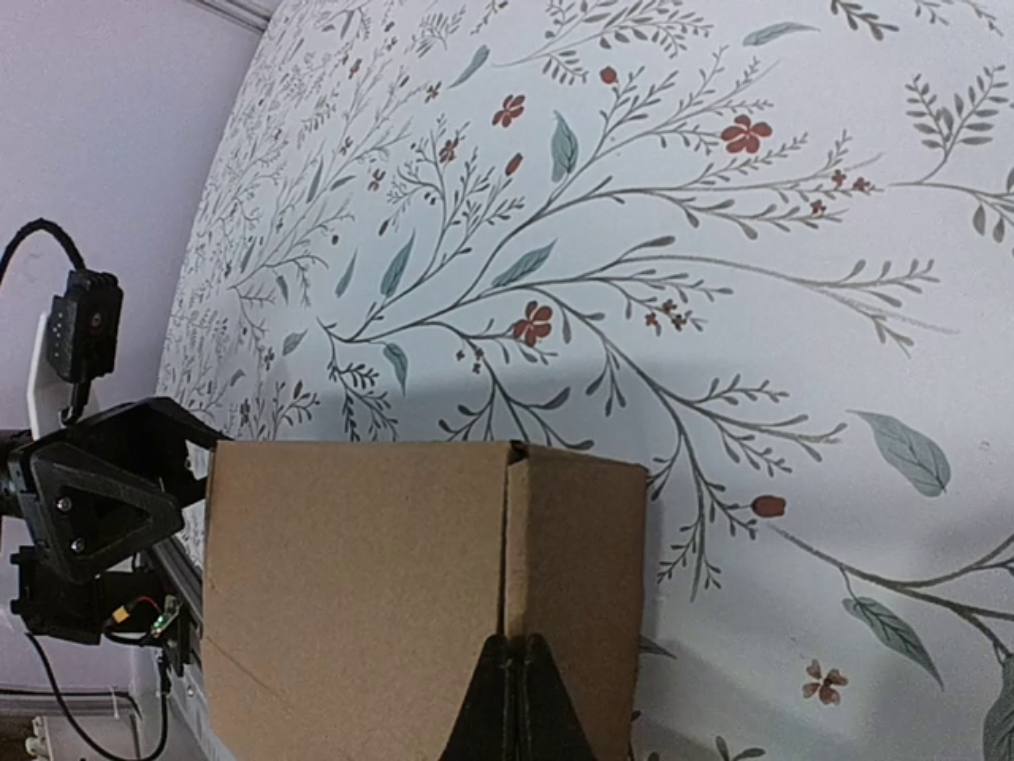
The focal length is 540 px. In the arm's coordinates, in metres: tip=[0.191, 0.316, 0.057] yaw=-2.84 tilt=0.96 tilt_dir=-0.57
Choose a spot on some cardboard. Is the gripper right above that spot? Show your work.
Cardboard: at (368, 563)
Spot straight below the gripper: (590, 632)
Offset right in the picture ≈ -0.046 m
Offset up in the picture ≈ 0.015 m
Picture right, in the arm's axes = (cos(yaw), sin(yaw)) = (cos(-2.84), sin(-2.84)) = (-0.955, -0.297)
Picture up, in the arm's axes = (-sin(yaw), cos(yaw)) = (0.297, -0.955)
Move = offset right × picture right + offset up × picture up = -0.046 × (-0.955, -0.297) + 0.015 × (0.297, -0.955) = (0.048, -0.001) m
New position = tip + move = (0.191, 0.316) + (0.048, -0.001) = (0.239, 0.315) m
Distance to move = √(0.048² + (-0.001)²) = 0.048 m
Lined up (within 0.02 m)? 0.048 ≥ 0.02, so no
